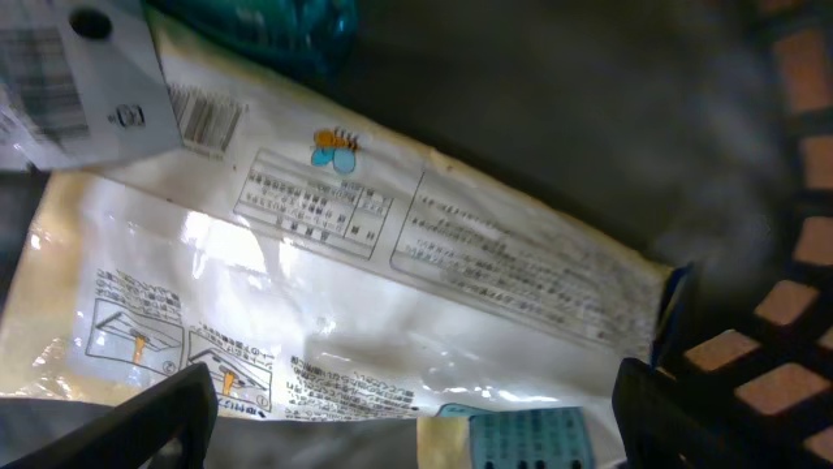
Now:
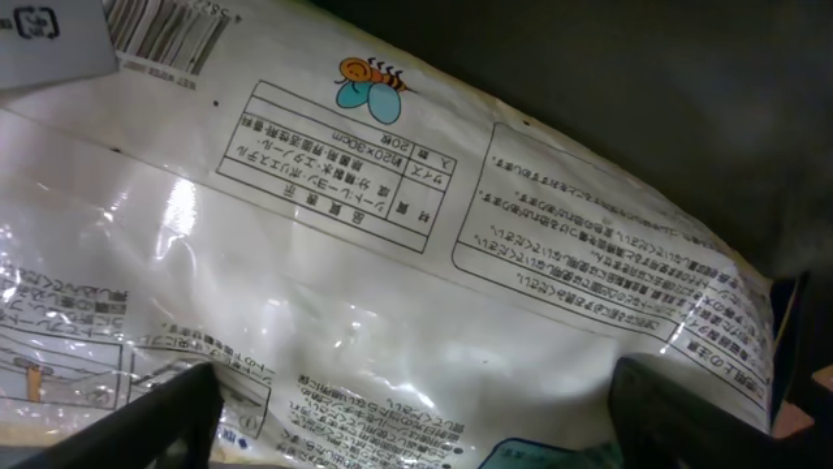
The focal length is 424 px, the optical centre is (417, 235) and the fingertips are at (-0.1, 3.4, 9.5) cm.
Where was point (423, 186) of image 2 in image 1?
[370, 215]
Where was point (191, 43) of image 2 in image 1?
[220, 129]
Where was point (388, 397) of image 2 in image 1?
[354, 371]
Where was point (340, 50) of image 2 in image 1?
[315, 124]
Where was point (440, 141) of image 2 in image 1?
[382, 184]
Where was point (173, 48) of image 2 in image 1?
[209, 133]
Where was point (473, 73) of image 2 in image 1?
[422, 127]
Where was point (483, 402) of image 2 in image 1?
[425, 374]
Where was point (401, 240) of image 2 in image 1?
[354, 250]
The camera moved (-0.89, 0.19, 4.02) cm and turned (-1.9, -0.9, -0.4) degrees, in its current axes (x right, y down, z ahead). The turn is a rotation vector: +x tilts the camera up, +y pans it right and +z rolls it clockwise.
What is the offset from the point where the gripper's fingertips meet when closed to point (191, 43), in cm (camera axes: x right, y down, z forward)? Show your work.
Same point in image 1: (220, 129)
Lens distortion: small
Corrected for the turn = (220, 129) rotated by (1.9, 0.9, 0.4) degrees = (227, 113)
Shift in y = 113 - 43 = 70 px
Pixels from centre = 113 - 235 = -122 px
Depth = (focal length * move down - pixels from centre * move ahead) / shift = (424 * 0.19 - (-122) * 4.02) / 70 = (80.56 - (-490.44)) / 70 = 571 / 70 = 8.2 cm
Right of the camera = (x - centre x) * depth / focal length = (191 - 417) * 8.2 / 424 = -4.4 cm
Down from the camera = (y - centre y) * depth / focal length = (43 - 235) * 8.2 / 424 = -3.7 cm
Offset = (right, down, depth) - fingertips = (-4.4, -3.7, 8.2) - (-0.1, 3.4, 9.5) = (-4.3, -7.1, -1.3) cm
Would the fingertips close on that exact spot? no
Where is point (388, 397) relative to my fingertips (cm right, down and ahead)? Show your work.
Same point in image 1: (354, 371)
Lens distortion: small
Corrected for the turn = (354, 371) rotated by (1.9, 0.9, 0.4) degrees = (360, 355)
Shift in y = 355 - 397 = -42 px
Pixels from centre = 355 - 235 = 120 px
Depth = (focal length * move down - pixels from centre * move ahead) / shift = (424 * 0.19 - 120 * 4.02) / (-42) = (80.56 - 482.4) / (-42) = -401.84 / (-42) = 9.6 cm
Right of the camera = (x - centre x) * depth / focal length = (388 - 417) * 9.6 / 424 = -0.7 cm
Down from the camera = (y - centre y) * depth / focal length = (397 - 235) * 9.6 / 424 = 3.7 cm
Offset = (right, down, depth) - fingertips = (-0.7, 3.7, 9.6) - (-0.1, 3.4, 9.5) = (-0.6, 0.3, 0.1) cm
Would the fingertips close on that exact spot? yes
